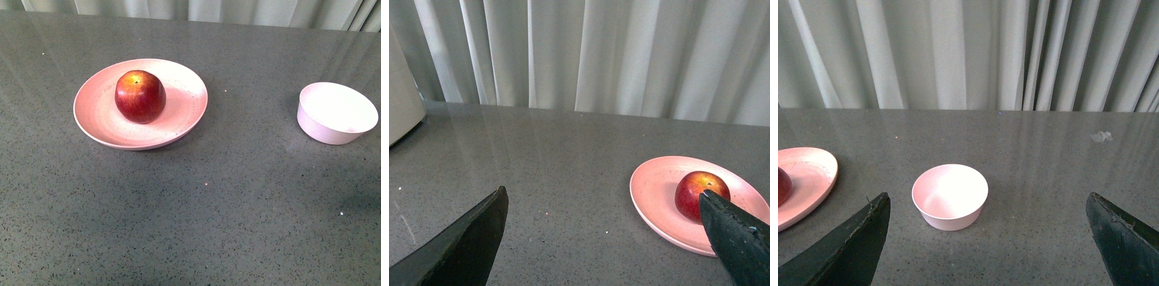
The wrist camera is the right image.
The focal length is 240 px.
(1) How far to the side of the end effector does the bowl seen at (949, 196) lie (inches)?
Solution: Left: 1.7 inches.
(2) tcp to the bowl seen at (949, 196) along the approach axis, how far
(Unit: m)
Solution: About 0.245 metres.
